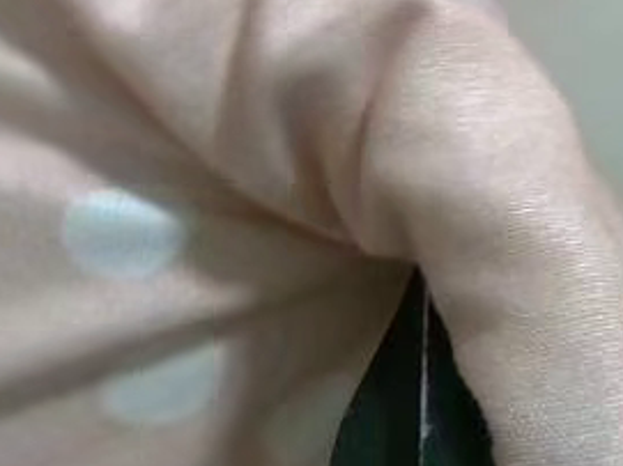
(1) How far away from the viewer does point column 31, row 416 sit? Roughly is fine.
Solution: ~0.10 meters
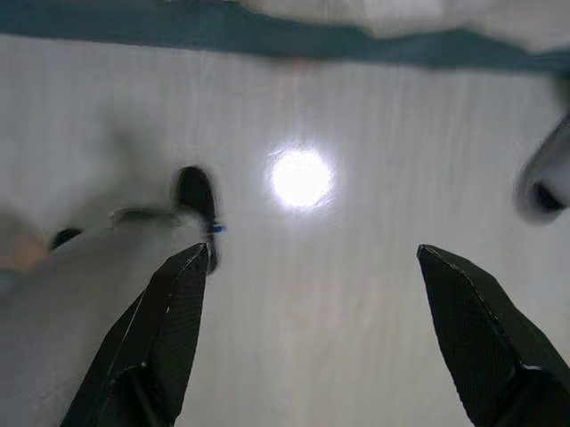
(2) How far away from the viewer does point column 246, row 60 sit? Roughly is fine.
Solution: ~0.62 meters
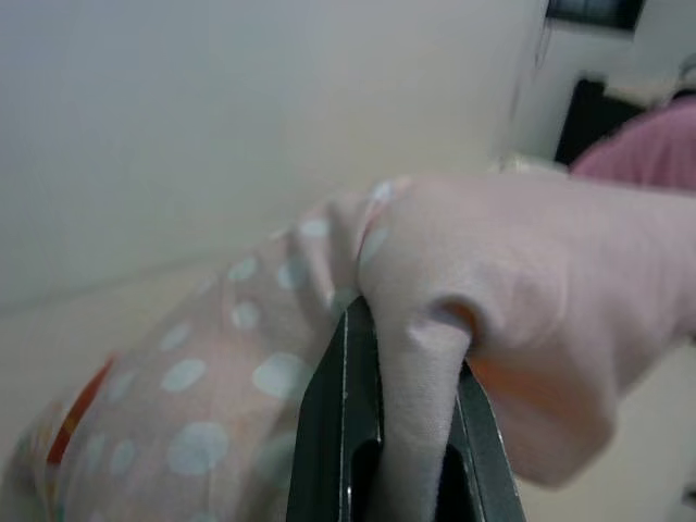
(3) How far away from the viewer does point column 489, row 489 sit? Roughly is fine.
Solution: ~0.06 meters
